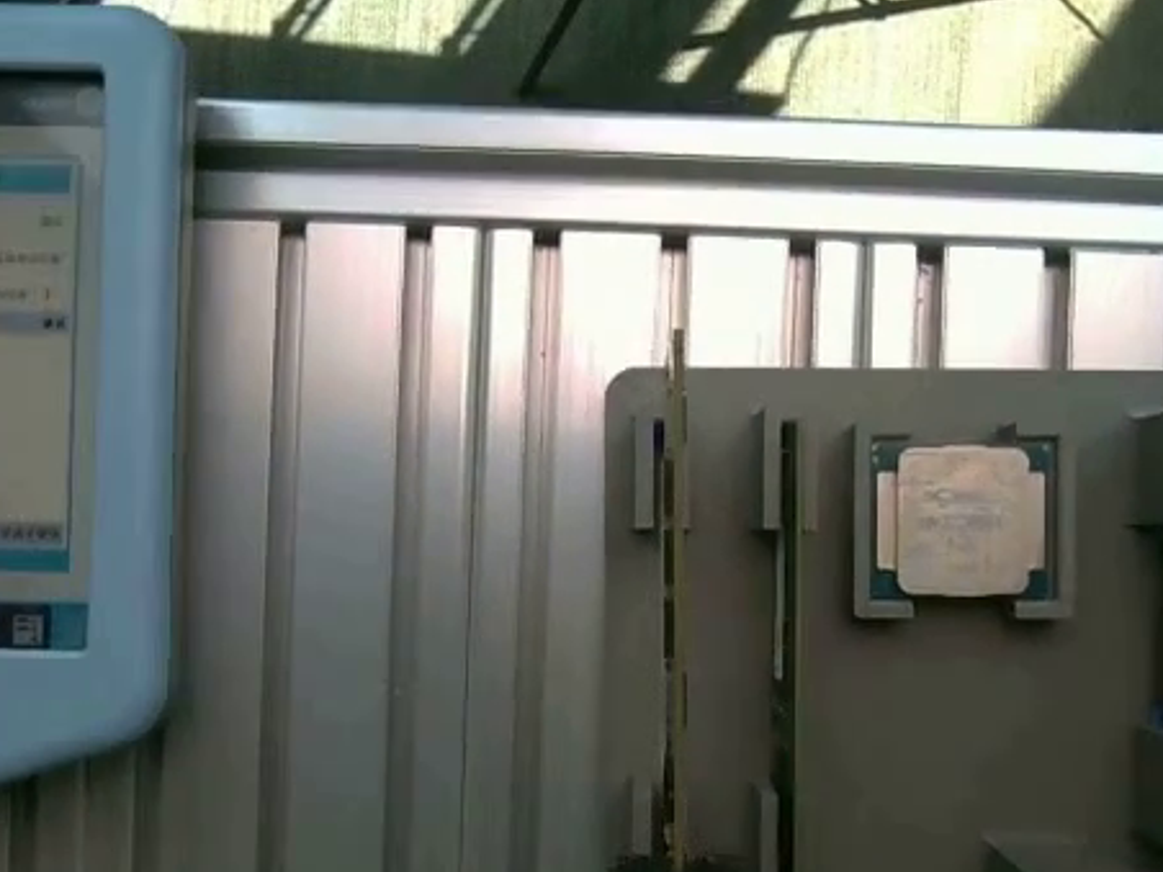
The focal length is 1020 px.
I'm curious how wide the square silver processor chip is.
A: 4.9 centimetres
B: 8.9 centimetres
A
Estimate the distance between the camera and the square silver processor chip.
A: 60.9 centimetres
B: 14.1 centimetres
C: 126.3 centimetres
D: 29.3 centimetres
D
